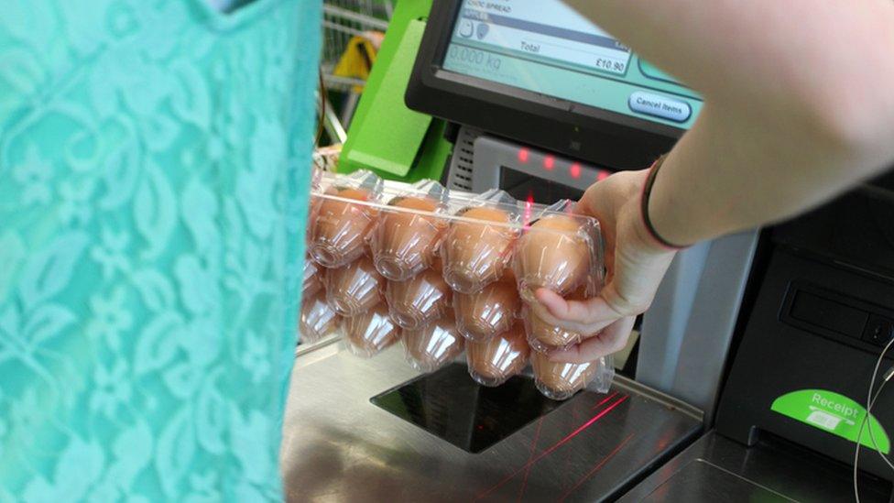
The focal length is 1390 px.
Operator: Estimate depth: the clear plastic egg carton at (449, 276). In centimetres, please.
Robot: Its depth is about 93.7 centimetres.
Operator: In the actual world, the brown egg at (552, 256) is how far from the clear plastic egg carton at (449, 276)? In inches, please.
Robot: Best guess: 3.2 inches.
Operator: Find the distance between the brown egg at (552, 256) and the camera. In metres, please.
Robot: It's roughly 0.893 metres from the lens.
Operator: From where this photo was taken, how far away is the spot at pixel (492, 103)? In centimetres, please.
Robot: The camera is 116.3 centimetres from the spot at pixel (492, 103).
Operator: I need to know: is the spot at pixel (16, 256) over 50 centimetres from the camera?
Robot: yes
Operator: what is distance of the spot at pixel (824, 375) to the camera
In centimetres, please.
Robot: 101.9 centimetres from the camera.
